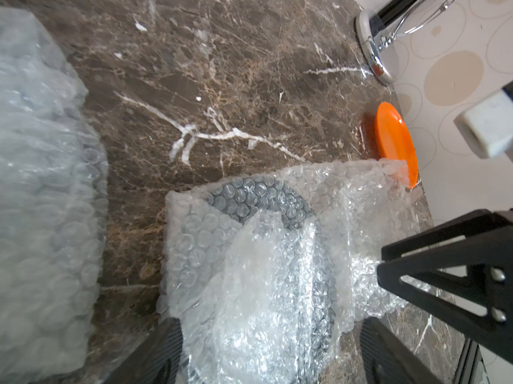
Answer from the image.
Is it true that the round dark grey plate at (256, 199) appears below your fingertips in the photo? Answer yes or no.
No.

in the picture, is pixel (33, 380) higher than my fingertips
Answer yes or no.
No.

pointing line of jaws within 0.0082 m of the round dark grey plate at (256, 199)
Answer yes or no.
No.

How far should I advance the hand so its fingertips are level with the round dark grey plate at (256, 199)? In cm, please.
8.0 cm.

